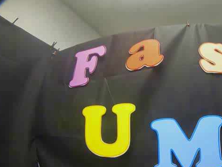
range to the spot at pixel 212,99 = 58.1 centimeters.
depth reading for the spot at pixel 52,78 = 112.5 centimeters.
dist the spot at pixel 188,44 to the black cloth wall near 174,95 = 36.5 centimeters.
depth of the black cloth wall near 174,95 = 67.2 centimeters.
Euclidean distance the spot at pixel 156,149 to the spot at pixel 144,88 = 34.3 centimeters.
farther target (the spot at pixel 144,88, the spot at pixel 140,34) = The spot at pixel 140,34.
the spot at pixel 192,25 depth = 86.1 centimeters.
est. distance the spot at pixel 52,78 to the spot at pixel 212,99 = 106.4 centimeters.
